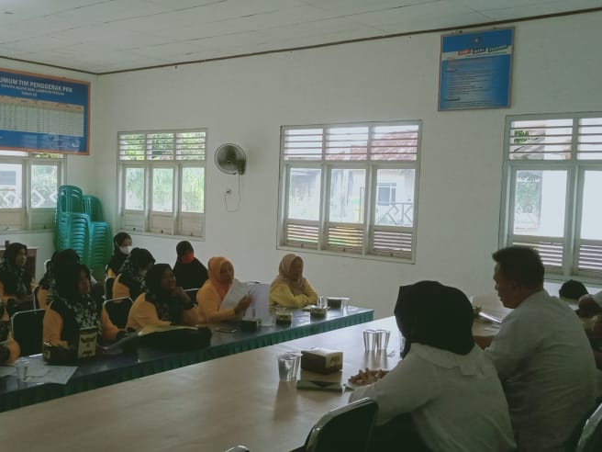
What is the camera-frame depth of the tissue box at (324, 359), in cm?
327.7
